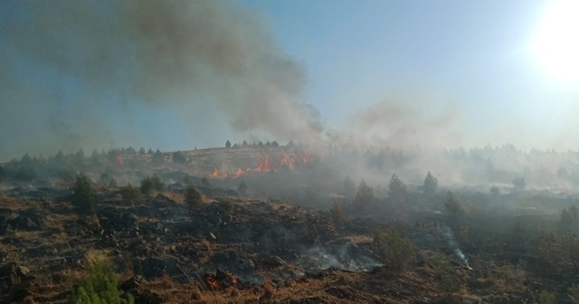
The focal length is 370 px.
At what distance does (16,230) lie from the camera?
22938mm

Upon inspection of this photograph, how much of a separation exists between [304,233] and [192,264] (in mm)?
11744

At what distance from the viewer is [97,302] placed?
10.1 m

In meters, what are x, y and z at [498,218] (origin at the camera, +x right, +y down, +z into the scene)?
(24.23, 7.69, 42.97)

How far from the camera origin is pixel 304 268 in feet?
76.1

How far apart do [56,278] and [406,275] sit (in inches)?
731

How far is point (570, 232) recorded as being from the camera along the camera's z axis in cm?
3362

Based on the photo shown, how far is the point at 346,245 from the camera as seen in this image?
28141 mm

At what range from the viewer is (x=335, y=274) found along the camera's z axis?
21.5 m

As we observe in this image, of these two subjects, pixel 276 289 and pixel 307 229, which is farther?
pixel 307 229

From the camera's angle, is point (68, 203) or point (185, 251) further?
point (68, 203)

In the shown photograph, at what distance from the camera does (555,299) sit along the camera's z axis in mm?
17328

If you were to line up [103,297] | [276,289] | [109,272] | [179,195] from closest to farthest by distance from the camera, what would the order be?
[103,297], [109,272], [276,289], [179,195]

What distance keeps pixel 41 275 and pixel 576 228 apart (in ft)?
146

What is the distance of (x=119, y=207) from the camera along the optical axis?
29.9 m

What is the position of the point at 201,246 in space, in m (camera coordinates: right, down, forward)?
(-5.60, 6.00, 23.56)

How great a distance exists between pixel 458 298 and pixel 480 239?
19722mm

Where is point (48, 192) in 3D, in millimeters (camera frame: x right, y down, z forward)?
(-22597, 3773, 34812)

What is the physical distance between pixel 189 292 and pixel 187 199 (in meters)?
17.1

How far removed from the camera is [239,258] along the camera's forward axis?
72.6ft

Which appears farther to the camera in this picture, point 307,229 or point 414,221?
point 414,221

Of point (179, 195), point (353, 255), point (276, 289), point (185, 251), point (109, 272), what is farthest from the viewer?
point (179, 195)

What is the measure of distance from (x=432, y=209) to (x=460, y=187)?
25.1 m
